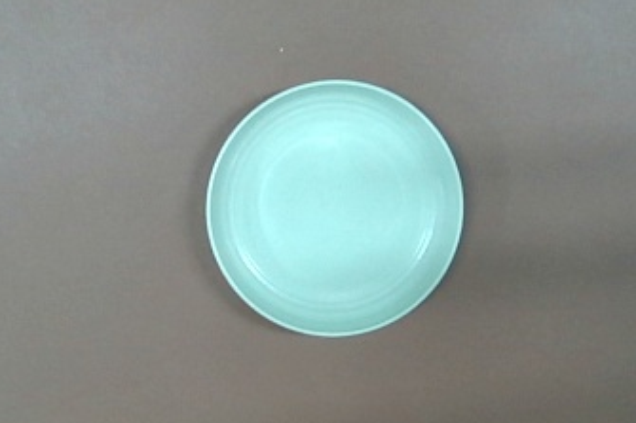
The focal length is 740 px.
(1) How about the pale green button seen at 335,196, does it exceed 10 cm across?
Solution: yes
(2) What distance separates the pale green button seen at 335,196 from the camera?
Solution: Somewhere near 0.532 m.
